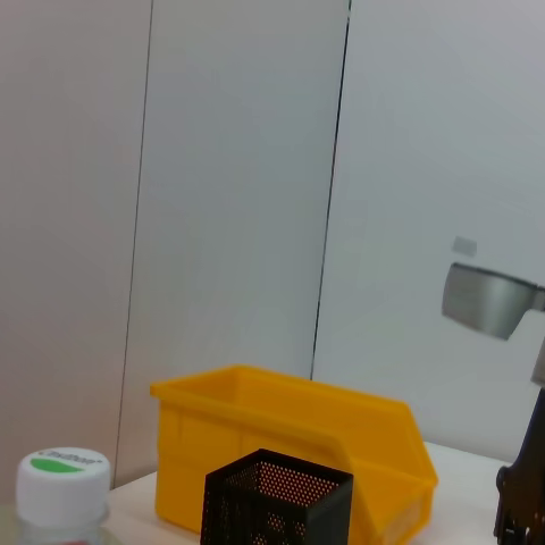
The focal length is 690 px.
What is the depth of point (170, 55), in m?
0.669
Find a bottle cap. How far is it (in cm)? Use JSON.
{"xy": [63, 483], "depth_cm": 23.5}
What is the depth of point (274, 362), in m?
0.915
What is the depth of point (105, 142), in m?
0.610
